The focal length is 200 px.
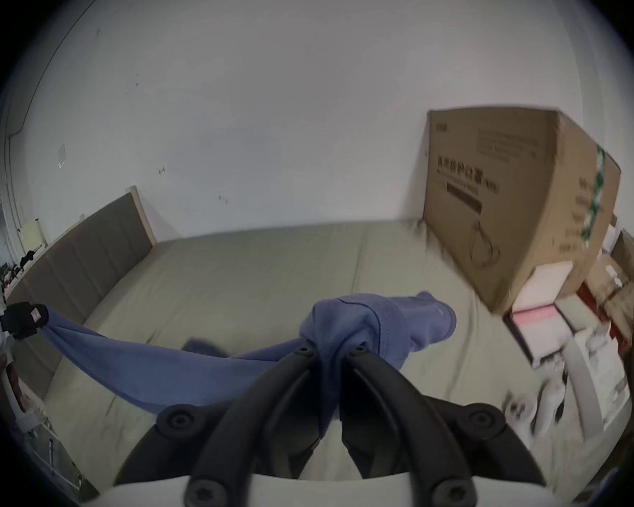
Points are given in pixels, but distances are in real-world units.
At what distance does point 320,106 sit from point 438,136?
455 mm

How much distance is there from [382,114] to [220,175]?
728 mm

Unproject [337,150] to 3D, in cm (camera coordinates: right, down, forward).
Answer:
(7.9, -40.7, 74.2)

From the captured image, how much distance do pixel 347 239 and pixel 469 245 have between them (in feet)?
1.39

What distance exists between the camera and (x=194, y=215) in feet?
3.03

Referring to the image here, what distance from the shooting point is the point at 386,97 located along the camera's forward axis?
0.60 m

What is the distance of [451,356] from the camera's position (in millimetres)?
311

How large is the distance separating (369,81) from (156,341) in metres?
1.09

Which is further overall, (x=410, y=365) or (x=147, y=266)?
(x=147, y=266)

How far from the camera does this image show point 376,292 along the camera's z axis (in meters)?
0.50

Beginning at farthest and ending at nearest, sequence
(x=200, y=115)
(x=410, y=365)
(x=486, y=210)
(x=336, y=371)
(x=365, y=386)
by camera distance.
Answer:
(x=200, y=115) > (x=486, y=210) > (x=410, y=365) > (x=336, y=371) > (x=365, y=386)

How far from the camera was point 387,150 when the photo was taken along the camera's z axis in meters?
0.72

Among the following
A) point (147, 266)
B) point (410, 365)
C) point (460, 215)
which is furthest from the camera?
point (147, 266)

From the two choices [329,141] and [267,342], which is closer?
[267,342]

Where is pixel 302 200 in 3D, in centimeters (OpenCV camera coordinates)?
(-6.5, -22.8, 86.6)

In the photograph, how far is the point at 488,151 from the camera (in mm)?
341

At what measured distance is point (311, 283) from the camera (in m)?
0.56

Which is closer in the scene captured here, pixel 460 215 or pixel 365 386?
pixel 365 386

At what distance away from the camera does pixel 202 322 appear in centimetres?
46.5

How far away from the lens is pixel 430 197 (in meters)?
0.74

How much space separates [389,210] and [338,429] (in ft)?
2.73

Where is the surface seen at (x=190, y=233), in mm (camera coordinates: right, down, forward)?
(-691, -109, 982)

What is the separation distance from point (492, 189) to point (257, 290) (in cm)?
67.8
